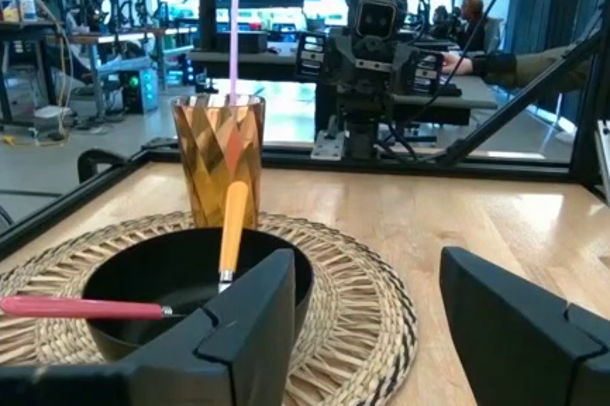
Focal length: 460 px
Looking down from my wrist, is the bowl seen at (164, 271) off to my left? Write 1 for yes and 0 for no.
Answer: 1
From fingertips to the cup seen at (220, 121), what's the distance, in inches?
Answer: 13.0 inches
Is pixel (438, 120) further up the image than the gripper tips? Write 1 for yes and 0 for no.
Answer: 1
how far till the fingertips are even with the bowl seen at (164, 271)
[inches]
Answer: 9.3 inches
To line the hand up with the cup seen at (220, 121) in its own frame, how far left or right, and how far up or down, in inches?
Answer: 4.1 inches left; 1.3 inches down
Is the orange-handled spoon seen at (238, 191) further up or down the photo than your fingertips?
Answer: up
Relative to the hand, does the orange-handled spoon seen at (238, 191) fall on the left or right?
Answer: left
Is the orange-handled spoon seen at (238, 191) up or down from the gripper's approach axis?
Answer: down
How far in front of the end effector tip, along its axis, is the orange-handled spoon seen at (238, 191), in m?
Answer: 0.293 metres
